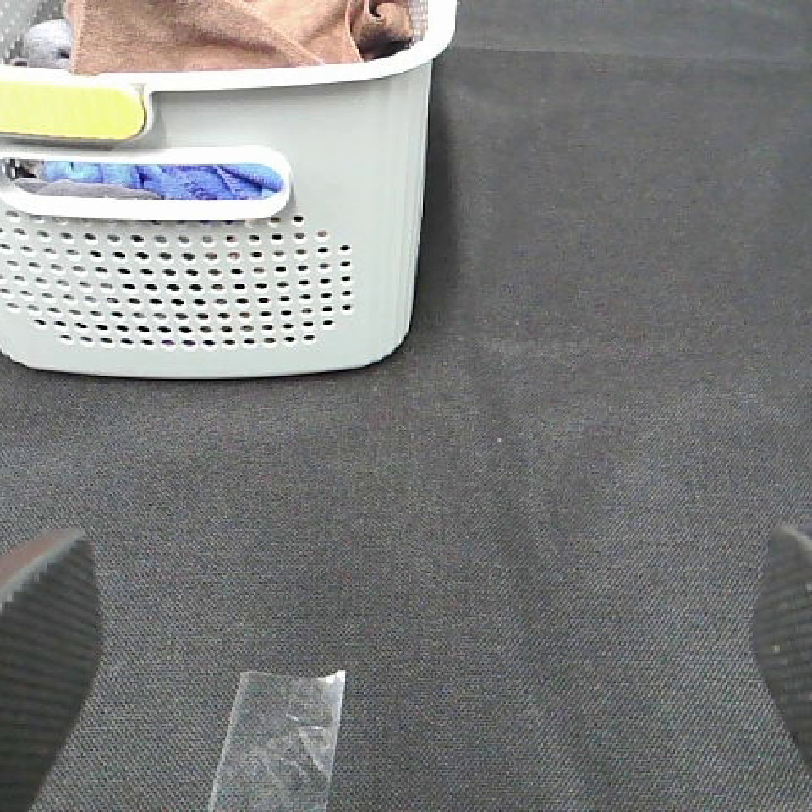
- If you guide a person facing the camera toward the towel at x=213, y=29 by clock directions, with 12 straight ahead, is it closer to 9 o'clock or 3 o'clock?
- 3 o'clock.
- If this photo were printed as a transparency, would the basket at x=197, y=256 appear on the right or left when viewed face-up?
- Left.
